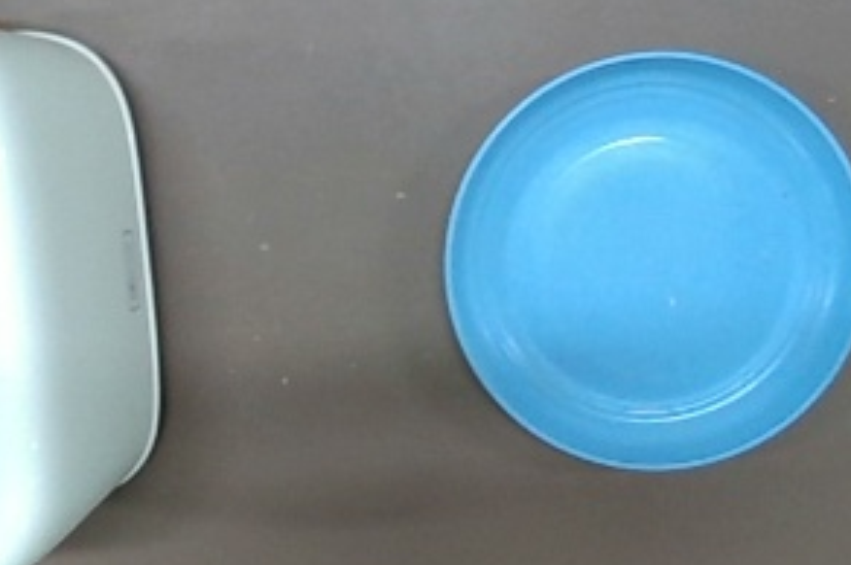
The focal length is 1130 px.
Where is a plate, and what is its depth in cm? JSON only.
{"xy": [663, 228], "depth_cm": 54.1}
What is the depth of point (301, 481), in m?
0.574
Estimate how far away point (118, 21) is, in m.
0.555
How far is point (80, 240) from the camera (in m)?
0.462
